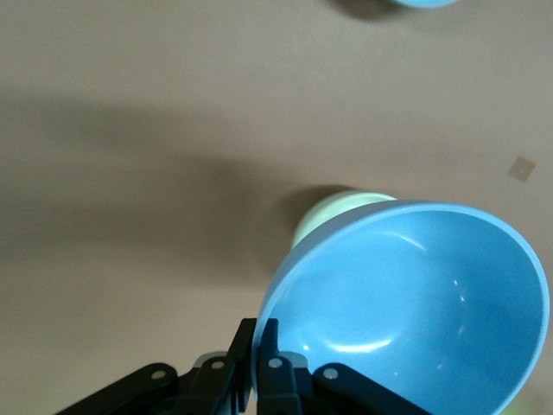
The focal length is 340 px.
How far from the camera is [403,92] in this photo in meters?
0.327

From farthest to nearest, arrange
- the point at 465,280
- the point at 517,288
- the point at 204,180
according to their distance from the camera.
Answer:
the point at 204,180
the point at 465,280
the point at 517,288

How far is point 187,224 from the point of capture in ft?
1.128

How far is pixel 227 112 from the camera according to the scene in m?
0.308

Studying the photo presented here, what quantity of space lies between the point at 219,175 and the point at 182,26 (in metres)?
0.131

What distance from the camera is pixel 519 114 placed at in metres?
0.356

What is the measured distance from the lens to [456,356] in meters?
0.174

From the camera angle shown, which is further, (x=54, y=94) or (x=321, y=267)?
(x=54, y=94)

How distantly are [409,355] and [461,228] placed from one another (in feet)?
0.249

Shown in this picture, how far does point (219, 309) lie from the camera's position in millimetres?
391

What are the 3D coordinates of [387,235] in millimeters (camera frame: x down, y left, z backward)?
(13, -57, -176)

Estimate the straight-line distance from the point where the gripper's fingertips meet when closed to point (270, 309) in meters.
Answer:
0.038

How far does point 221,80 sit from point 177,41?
46 millimetres

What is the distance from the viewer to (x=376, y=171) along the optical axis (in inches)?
13.98

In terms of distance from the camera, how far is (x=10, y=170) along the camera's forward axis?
29.5 cm

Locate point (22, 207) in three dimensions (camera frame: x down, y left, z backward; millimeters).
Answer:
(-4, 239, -309)

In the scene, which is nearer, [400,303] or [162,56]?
[400,303]

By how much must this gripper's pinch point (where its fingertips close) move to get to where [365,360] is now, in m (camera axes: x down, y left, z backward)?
(0.021, -0.059, -0.021)

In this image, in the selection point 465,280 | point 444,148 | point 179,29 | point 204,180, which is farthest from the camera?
point 444,148

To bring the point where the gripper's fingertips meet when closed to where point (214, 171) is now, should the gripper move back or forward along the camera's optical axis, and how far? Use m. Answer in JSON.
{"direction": "forward", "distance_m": 0.163}

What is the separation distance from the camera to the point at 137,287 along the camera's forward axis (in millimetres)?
362

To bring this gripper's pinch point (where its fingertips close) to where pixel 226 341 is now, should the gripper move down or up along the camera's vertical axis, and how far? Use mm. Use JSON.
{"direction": "down", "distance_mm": 97}

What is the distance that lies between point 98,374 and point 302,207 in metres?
0.316

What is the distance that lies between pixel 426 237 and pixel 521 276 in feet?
0.144

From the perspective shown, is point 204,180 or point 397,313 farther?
point 204,180

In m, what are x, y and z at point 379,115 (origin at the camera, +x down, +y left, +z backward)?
(-0.095, -0.100, -0.332)

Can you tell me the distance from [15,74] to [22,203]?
11.3 centimetres
